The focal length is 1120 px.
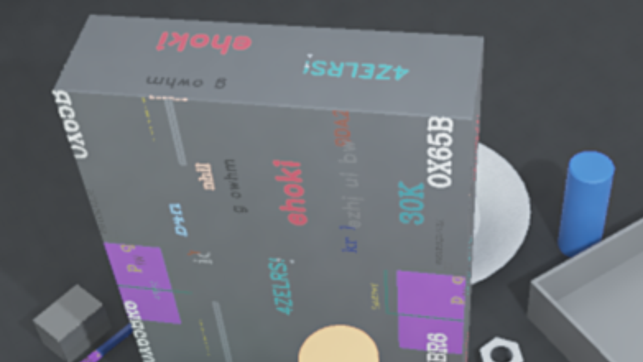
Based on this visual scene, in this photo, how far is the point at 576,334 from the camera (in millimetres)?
745

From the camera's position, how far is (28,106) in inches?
39.23

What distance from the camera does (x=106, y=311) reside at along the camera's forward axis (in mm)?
803

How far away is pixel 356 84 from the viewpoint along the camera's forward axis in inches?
21.52

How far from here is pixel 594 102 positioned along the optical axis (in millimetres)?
947

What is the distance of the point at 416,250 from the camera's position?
0.600m

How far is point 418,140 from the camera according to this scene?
0.541m

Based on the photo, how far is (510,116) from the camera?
0.943 metres
